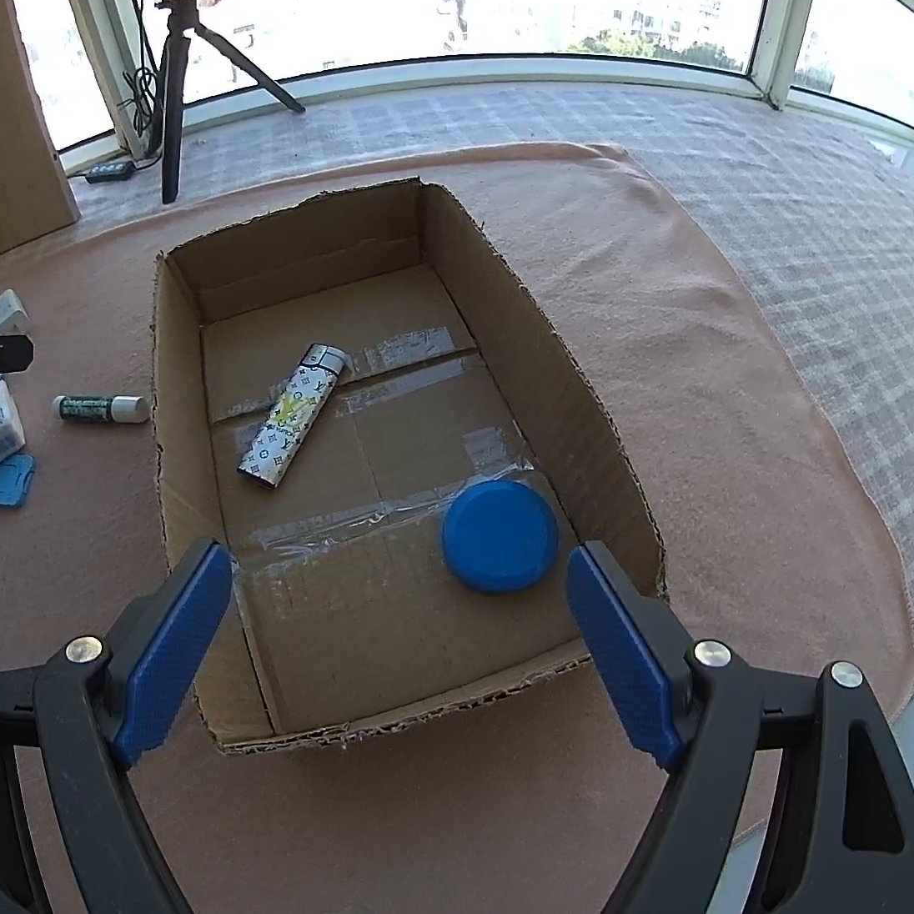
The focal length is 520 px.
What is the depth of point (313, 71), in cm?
49.3
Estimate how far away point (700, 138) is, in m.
0.43
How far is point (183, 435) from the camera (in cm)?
22.3
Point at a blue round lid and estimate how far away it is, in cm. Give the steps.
Position in the image: (498, 535)
Endpoints: (441, 536), (558, 536)
Apparent size = 558 - 441 = 117 px
Actual size ≈ 4.9 cm
Distance = focal length · actual size / apparent size = 520 · 4.9 / 117 = 21.8 cm
